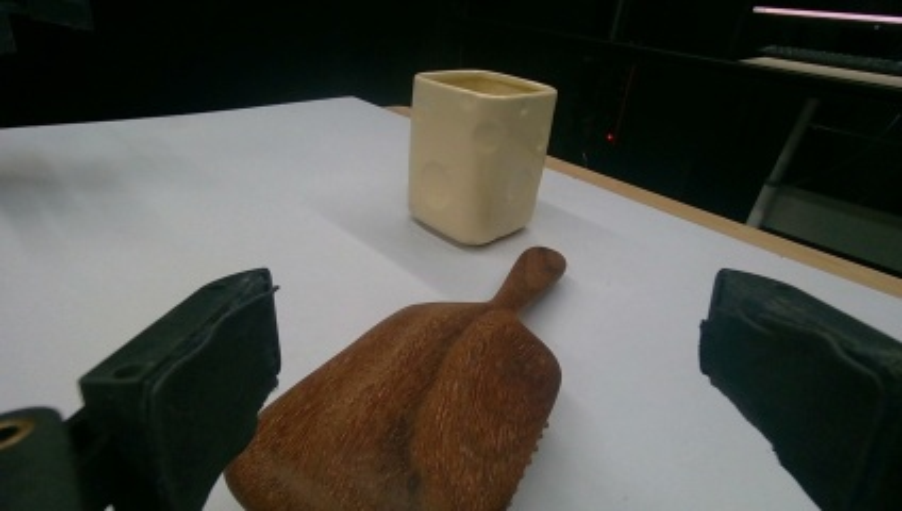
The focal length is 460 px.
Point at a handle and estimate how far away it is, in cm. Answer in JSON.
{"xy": [539, 265], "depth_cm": 28.6}
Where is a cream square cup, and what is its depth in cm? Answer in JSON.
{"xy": [479, 111], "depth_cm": 28.4}
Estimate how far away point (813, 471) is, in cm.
6.8
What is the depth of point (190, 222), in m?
0.334
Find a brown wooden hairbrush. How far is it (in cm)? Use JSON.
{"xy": [405, 429], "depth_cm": 15.9}
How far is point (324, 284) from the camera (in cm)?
28.5
